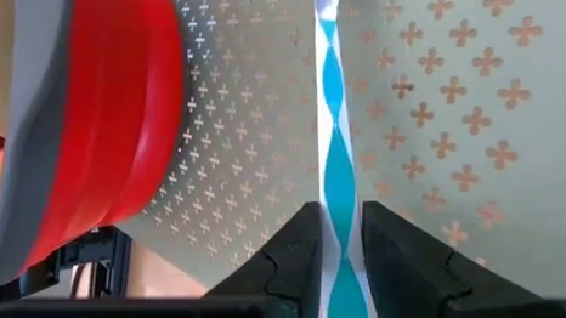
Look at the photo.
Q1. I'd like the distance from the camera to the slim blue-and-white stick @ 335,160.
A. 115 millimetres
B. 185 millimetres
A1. A. 115 millimetres

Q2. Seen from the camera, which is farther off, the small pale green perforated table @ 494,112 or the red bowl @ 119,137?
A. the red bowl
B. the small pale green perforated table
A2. A. the red bowl

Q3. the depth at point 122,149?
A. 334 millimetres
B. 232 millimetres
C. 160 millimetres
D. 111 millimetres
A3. C. 160 millimetres

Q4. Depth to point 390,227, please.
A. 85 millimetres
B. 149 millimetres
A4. A. 85 millimetres

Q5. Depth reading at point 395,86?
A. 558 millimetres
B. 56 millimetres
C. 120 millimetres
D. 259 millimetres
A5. C. 120 millimetres

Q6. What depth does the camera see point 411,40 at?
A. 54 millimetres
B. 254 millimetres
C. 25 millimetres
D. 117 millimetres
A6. D. 117 millimetres

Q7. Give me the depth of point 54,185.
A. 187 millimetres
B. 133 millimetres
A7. B. 133 millimetres

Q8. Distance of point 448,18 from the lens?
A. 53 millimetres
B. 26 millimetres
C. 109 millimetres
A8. C. 109 millimetres

